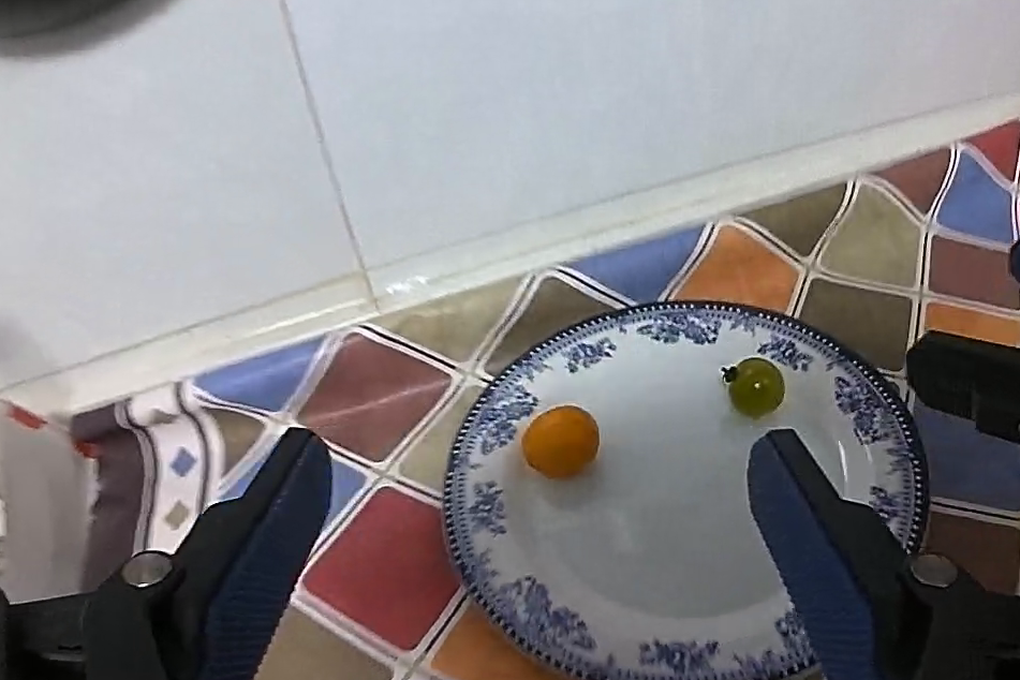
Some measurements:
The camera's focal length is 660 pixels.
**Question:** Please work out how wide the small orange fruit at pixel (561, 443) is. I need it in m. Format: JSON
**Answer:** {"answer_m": 0.04}

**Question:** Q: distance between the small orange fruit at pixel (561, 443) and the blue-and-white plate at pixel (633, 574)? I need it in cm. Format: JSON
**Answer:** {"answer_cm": 7}

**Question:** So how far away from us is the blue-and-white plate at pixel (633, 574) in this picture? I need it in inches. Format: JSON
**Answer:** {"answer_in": 10}

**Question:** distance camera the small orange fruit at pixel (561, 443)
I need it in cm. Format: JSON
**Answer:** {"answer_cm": 29}

